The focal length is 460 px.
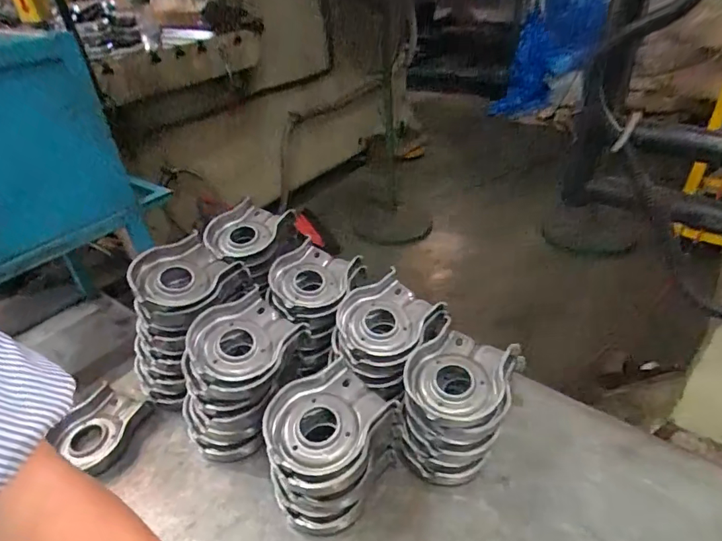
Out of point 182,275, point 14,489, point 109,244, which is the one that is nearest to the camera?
point 14,489

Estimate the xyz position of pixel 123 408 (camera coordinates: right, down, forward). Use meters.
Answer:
(-0.326, 0.190, 0.634)

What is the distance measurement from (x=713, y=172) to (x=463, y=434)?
0.326 meters

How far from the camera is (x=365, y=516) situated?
1.585 feet

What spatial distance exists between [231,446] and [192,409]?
62 millimetres

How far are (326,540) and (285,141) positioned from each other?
2.045 m

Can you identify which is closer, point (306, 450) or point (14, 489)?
point (14, 489)

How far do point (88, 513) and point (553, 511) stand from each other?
0.438 m

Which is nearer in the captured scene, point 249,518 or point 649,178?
point 649,178

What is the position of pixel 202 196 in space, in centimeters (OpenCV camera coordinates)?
(-73.5, -34.3, 213.8)

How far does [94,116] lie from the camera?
103.4 cm

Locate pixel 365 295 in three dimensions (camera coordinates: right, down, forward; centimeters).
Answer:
(0.6, 3.3, 59.8)

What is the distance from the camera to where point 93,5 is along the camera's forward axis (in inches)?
67.02

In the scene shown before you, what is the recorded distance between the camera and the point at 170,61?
5.560 feet

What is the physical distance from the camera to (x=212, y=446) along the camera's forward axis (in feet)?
1.771

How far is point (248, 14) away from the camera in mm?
1884

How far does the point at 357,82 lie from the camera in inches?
93.95

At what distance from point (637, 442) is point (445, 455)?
244mm

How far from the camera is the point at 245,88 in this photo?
2408mm

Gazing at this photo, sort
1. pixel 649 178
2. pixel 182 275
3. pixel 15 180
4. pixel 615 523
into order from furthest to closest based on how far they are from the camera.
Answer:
pixel 15 180 → pixel 182 275 → pixel 615 523 → pixel 649 178

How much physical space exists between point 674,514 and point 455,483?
0.722 ft

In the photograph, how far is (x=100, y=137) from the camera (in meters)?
1.054

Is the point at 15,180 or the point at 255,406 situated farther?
the point at 15,180
